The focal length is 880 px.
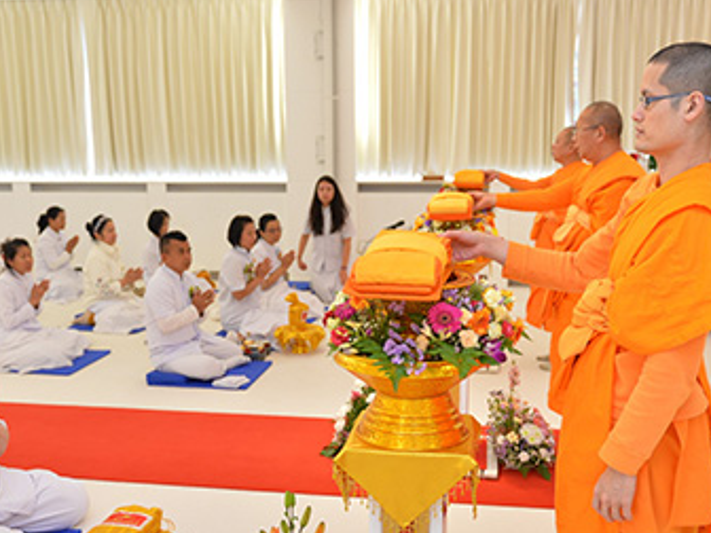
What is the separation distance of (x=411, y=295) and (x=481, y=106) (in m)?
7.77

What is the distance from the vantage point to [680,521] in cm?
212

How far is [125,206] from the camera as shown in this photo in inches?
412

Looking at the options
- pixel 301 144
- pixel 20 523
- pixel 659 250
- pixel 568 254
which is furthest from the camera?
pixel 301 144

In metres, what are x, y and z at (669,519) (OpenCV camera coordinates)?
(0.78, 0.63, 2.14)

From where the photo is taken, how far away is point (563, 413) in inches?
92.9

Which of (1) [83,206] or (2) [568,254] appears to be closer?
(2) [568,254]

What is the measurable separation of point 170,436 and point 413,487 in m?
2.97

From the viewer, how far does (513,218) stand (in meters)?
9.10

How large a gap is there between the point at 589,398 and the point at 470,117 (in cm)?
764

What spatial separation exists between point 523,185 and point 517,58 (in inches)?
146

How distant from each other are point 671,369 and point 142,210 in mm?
9057

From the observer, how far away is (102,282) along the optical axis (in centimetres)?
845

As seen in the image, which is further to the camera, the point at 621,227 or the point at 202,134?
the point at 202,134

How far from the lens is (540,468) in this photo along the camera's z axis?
168 inches

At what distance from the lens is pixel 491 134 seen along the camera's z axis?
9.61 m

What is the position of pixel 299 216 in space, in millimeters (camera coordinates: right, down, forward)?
(-605, -534, 9621)

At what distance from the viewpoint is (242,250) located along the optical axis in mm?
7223

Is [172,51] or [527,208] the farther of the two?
[172,51]

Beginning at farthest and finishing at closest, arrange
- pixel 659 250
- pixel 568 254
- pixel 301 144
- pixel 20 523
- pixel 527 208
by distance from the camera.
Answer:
pixel 301 144 > pixel 527 208 > pixel 20 523 > pixel 568 254 > pixel 659 250

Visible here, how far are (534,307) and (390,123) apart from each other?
17.9ft

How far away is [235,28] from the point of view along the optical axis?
10.0 meters

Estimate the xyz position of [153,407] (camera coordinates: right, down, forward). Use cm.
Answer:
(-126, 88, 547)
